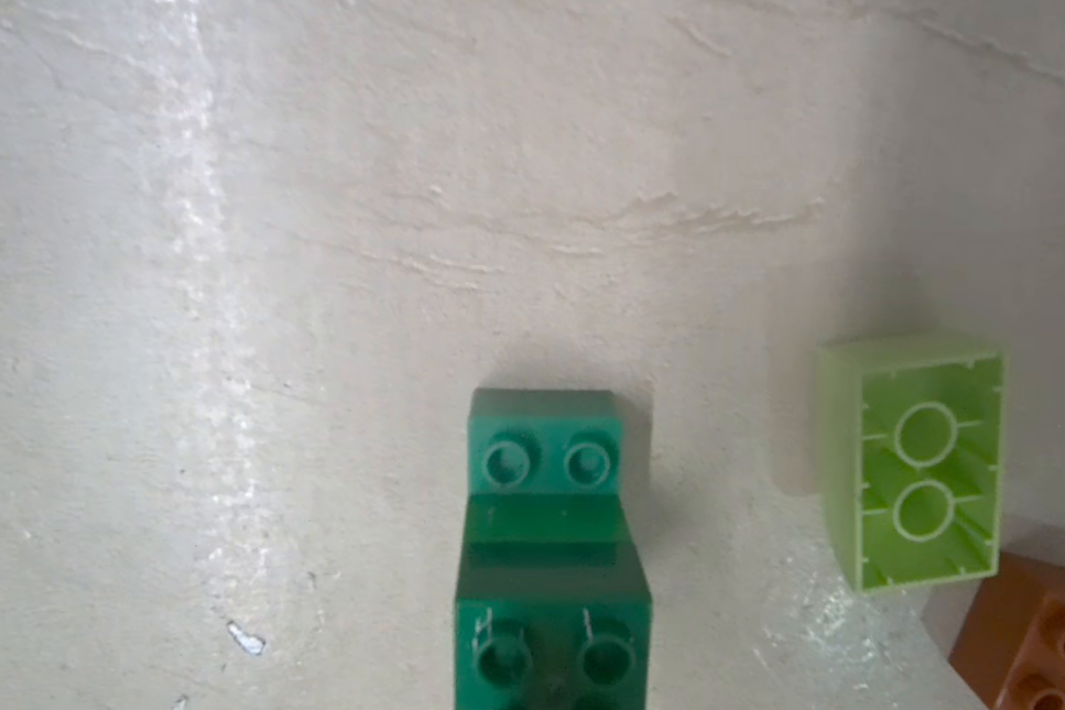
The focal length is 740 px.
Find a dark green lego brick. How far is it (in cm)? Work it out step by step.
Location: (547, 437)
Opposite edges: (468, 441), (622, 443)
Size in the image = √((622 − 468)² + (443 − 441)²) = 154 px
Physical size ≈ 3.1 cm
Distance from the camera = focal length × physical size / size in the image = 740 × 3.1 / 154 = 14.9 cm
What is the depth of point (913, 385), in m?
0.15
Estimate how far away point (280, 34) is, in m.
0.14
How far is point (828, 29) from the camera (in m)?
0.15
